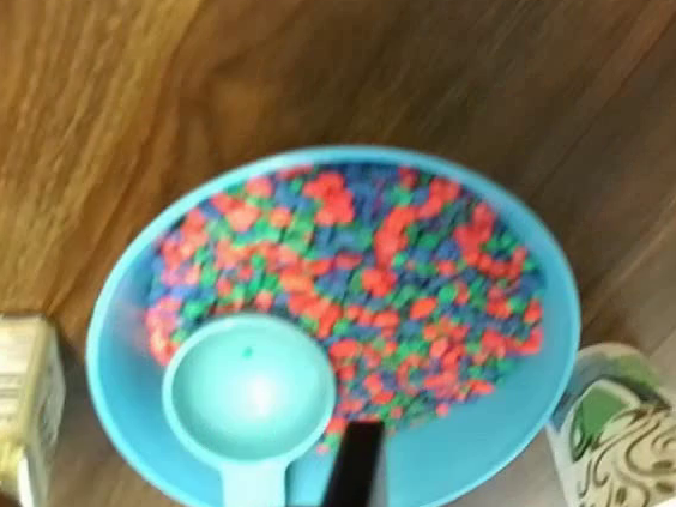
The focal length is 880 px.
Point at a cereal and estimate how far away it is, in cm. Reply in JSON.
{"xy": [400, 273], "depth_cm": 31.4}
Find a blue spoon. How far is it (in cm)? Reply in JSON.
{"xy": [251, 391], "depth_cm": 33.2}
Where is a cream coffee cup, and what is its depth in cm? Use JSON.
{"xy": [640, 465], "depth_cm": 35.7}
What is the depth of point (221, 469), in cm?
33.4
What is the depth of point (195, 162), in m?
0.32
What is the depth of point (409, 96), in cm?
32.6
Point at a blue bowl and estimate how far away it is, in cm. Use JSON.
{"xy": [448, 465], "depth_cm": 37.6}
